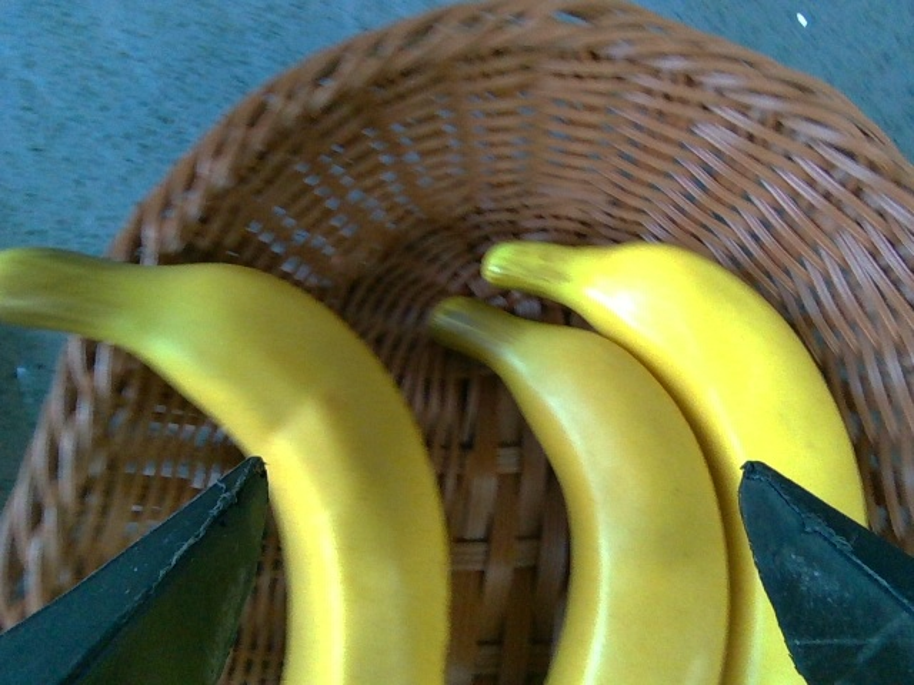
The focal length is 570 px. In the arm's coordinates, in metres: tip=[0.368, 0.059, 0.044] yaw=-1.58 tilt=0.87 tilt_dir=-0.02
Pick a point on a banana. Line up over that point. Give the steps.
Banana: at (649, 595)
Where the gripper would land: (475, 508)
Offset right in the picture ≈ 0.039 m
Offset up in the picture ≈ -0.022 m
Picture right, in the arm's axes = (cos(yaw), sin(yaw)) = (cos(-1.58), sin(-1.58)) = (-0.009, -1.000)
Picture up, in the arm's axes = (-sin(yaw), cos(yaw)) = (1.000, -0.009)
Move = offset right · picture right + offset up · picture up = 0.039 · (-0.009, -1.000) + (-0.022) · (1.000, -0.009) = (-0.022, -0.039) m
New position = tip + move = (0.368, 0.059) + (-0.022, -0.039) = (0.346, 0.020) m
Distance to move = √((-0.022)² + (-0.039)²) = 0.045 m
Lined up already (within 0.02 m)? 0.045 ≥ 0.02, so no
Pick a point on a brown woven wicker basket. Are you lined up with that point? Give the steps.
Brown woven wicker basket: at (461, 129)
Where the gripper would land: (475, 508)
Offset right in the picture ≈ -0.007 m
Offset up in the picture ≈ 0.106 m
Picture right, in the arm's axes = (cos(yaw), sin(yaw)) = (cos(-1.58), sin(-1.58)) = (-0.009, -1.000)
Picture up, in the arm's axes = (-sin(yaw), cos(yaw)) = (1.000, -0.009)
Move = offset right · picture right + offset up · picture up = -0.007 · (-0.009, -1.000) + 0.106 · (1.000, -0.009) = (0.106, 0.006) m
New position = tip + move = (0.368, 0.059) + (0.106, 0.006) = (0.474, 0.065) m
Distance to move = √(0.106² + 0.006²) = 0.106 m
Lined up (within 0.02 m)? 0.106 ≥ 0.02, so no
